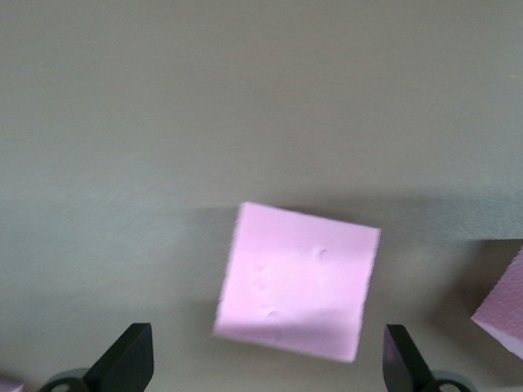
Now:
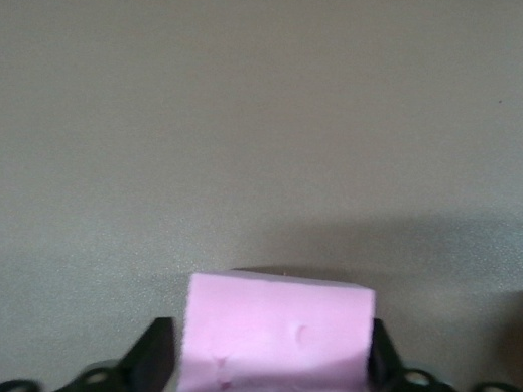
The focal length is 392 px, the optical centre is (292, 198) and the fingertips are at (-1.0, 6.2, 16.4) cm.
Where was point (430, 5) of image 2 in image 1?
out of view
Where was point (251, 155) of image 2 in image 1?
[271, 114]
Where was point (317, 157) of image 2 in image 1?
[327, 120]
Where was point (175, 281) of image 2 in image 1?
[206, 214]
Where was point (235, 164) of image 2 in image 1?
[257, 121]
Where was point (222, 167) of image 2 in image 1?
[246, 122]
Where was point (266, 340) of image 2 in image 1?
[295, 256]
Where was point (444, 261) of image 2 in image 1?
[423, 212]
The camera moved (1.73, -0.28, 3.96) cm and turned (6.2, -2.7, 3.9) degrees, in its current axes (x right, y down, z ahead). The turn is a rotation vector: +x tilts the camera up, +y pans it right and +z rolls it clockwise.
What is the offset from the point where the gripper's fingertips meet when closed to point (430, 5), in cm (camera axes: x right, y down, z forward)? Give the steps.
Same point in image 1: out of view, so can't triangulate
Depth ≈ 21.4 cm
Right of the camera ≈ 7.6 cm
Down from the camera ≈ -10.7 cm
From the fingertips = (right, down, depth) − fingertips = (7.6, -10.7, 21.4) − (-1.0, 6.2, 16.4) = (8.6, -16.9, 5.0) cm
Between the fingers? no
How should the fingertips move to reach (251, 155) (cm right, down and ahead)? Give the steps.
Same point in image 1: (271, 114)
Lens distortion: small
Without the rotation = (271, 114) rotated by (-6.2, 2.7, -3.9) degrees = (286, 159)
Shift in x = 286 − 251 = 35 px
Pixels from centre = 286 − 292 = -6 px
Depth = (focal length × move right − pixels from centre × move ahead) / shift = (392 × 1.73 − (-6) × 3.96) / 35 = (678.16 − (-23.76)) / 35 = 701.92 / 35 = 20.1 cm
Right of the camera = (x − centre x) × depth / focal length = (251 − 292) × 20.1 / 392 = -2.1 cm
Down from the camera = (y − centre y) × depth / focal length = (155 − 198) × 20.1 / 392 = -2.2 cm
From the fingertips = (right, down, depth) − fingertips = (-2.1, -2.2, 20.1) − (-1.0, 6.2, 16.4) = (-1.1, -8.4, 3.7) cm
Between the fingers? no
